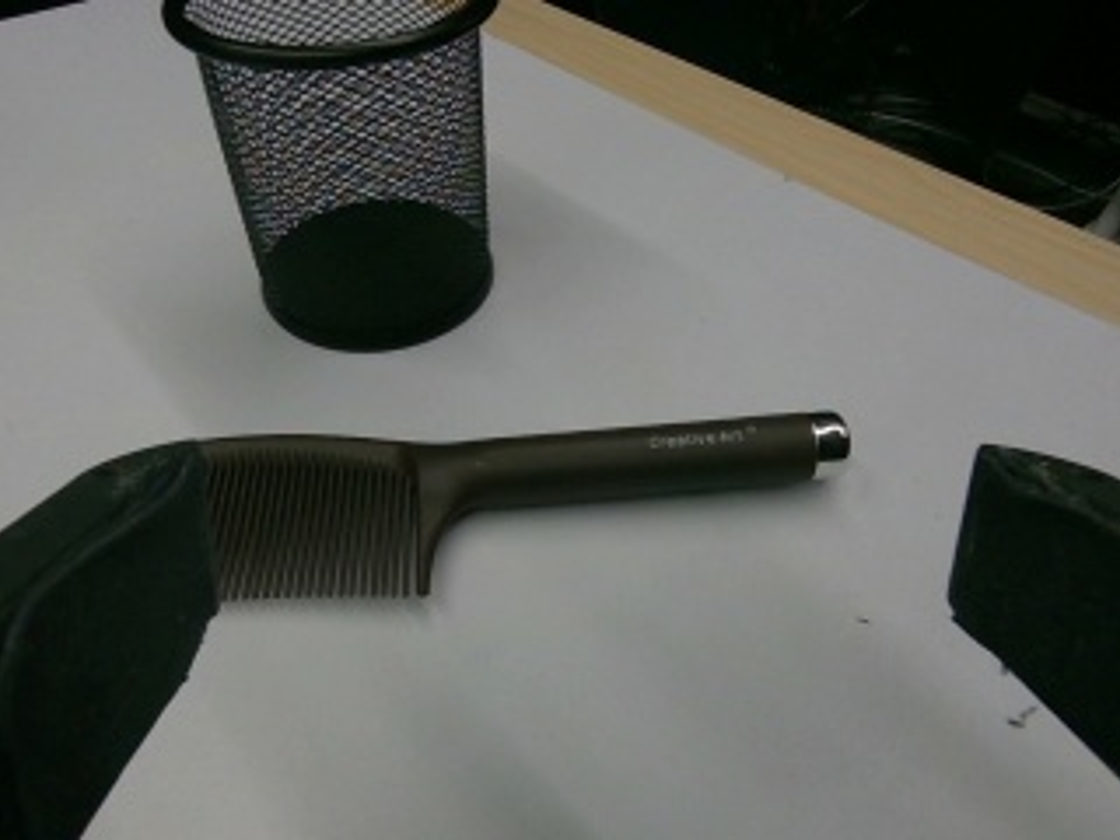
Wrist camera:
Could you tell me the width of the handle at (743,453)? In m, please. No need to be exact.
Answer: About 0.02m across.
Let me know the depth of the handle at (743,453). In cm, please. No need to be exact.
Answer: Estimated at 20cm.
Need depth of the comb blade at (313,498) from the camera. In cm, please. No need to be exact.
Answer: It's about 20cm away.
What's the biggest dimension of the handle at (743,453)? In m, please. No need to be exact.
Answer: Somewhere around 0.11m.
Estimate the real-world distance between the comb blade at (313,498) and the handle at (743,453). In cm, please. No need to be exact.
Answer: Close to 11cm.
